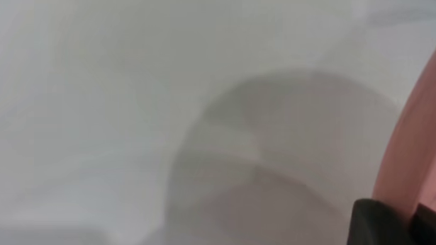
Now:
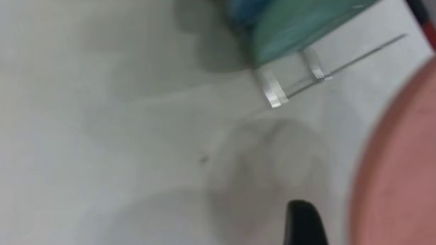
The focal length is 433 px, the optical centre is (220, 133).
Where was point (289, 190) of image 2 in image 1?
out of view
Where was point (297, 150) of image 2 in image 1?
out of view
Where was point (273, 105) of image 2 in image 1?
out of view
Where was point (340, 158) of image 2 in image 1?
out of view
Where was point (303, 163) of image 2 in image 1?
out of view
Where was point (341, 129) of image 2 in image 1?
out of view
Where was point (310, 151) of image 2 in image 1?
out of view
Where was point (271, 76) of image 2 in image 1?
out of view
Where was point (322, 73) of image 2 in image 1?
out of view
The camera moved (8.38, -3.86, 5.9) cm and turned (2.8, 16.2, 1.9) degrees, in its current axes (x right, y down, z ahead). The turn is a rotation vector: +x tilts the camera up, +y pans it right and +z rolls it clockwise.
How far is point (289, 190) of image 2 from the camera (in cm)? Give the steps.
Match in image 1: out of view, so can't triangulate
Depth ≈ 36.7 cm
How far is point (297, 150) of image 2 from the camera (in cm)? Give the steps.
Match in image 1: out of view, so can't triangulate
Depth ≈ 38.8 cm
